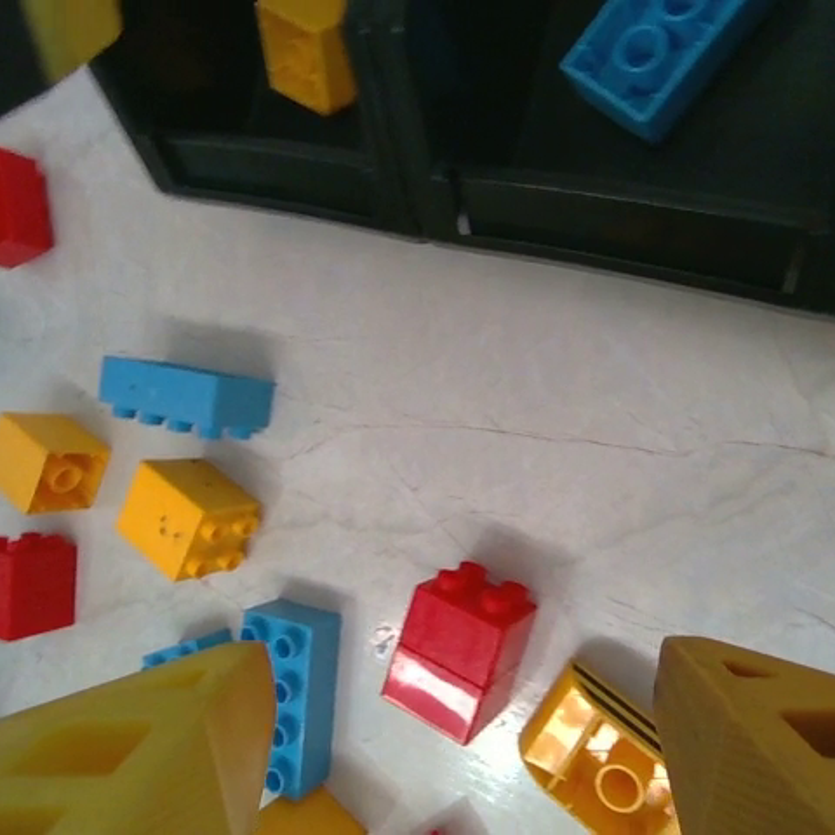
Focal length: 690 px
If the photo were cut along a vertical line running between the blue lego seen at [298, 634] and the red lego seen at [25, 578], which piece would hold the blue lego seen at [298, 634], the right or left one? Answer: right
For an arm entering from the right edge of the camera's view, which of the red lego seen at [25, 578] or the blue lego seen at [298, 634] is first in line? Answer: the blue lego
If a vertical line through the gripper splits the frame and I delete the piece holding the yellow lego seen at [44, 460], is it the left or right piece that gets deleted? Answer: left
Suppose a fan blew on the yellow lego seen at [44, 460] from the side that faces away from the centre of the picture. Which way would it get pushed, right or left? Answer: right
